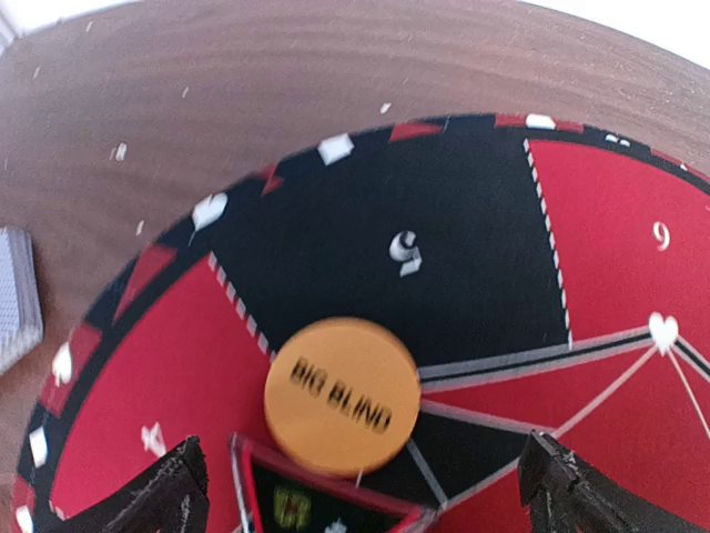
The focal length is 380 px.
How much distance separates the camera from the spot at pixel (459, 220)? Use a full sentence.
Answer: The range from the camera to the spot at pixel (459, 220) is 5 in.
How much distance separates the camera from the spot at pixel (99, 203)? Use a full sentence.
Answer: The range from the camera to the spot at pixel (99, 203) is 6 in.
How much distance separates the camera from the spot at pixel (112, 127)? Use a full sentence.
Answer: The range from the camera to the spot at pixel (112, 127) is 7 in.
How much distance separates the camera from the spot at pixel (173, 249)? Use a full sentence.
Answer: The range from the camera to the spot at pixel (173, 249) is 5 in.
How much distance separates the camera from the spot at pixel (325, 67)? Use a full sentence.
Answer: The range from the camera to the spot at pixel (325, 67) is 7 in.
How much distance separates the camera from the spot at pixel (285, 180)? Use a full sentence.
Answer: The range from the camera to the spot at pixel (285, 180) is 6 in.
